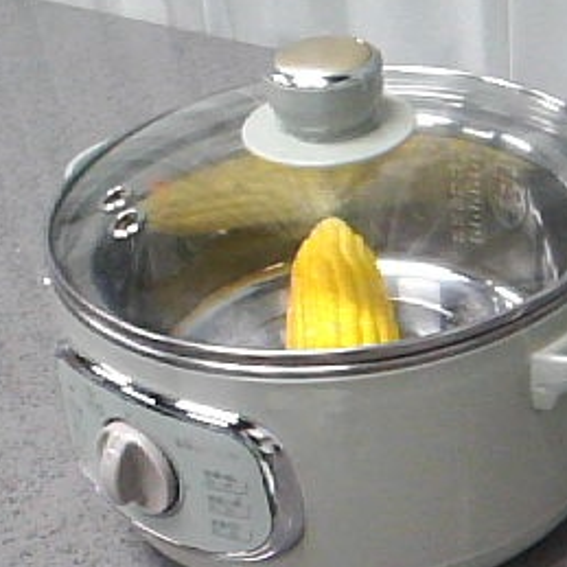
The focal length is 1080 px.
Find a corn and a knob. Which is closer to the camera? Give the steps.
Corn: at (338, 307), depth ≈ 45.9 cm
Knob: at (134, 467), depth ≈ 40.4 cm
Comparison: 40.4 < 45.9
Answer: knob
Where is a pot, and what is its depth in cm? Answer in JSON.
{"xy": [357, 471], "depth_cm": 38.3}
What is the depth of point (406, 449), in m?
0.381
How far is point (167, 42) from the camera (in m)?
0.982
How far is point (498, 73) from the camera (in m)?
0.828
